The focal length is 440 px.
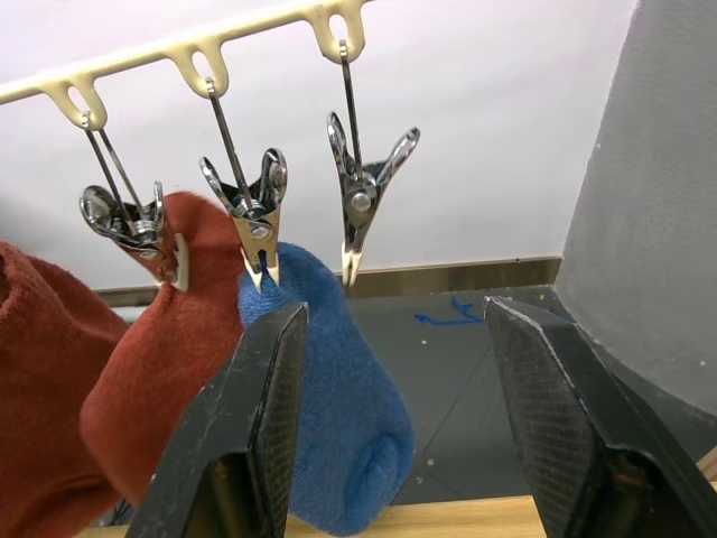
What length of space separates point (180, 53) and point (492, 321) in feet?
0.53

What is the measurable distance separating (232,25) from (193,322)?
0.12m

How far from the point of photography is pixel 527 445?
3.23 inches

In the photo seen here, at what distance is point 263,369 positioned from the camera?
0.236 feet

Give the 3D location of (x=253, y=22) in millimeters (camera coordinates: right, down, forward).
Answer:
(-42, -96, 172)

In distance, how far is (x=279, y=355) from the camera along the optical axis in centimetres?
7.6

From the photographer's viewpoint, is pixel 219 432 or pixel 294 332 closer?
pixel 219 432

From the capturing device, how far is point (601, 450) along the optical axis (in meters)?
0.06

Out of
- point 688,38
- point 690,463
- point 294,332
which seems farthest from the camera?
point 688,38

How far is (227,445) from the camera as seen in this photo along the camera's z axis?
6.0 cm

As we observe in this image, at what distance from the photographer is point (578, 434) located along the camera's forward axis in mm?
64

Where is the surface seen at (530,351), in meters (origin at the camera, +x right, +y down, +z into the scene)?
(0.032, 0.016, 0.081)

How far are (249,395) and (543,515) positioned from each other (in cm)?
5.4

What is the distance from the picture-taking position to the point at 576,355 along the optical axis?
0.07 m

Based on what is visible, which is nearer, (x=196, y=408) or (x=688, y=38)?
(x=196, y=408)

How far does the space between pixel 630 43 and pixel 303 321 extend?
0.92 metres

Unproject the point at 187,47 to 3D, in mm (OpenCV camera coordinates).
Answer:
(-70, -89, 176)

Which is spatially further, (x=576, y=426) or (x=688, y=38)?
(x=688, y=38)

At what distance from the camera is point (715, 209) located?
0.68m

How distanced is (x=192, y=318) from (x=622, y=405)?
164 millimetres

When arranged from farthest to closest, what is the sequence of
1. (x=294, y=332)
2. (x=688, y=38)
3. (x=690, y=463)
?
(x=688, y=38) > (x=294, y=332) > (x=690, y=463)

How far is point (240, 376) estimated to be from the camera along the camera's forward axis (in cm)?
7.2
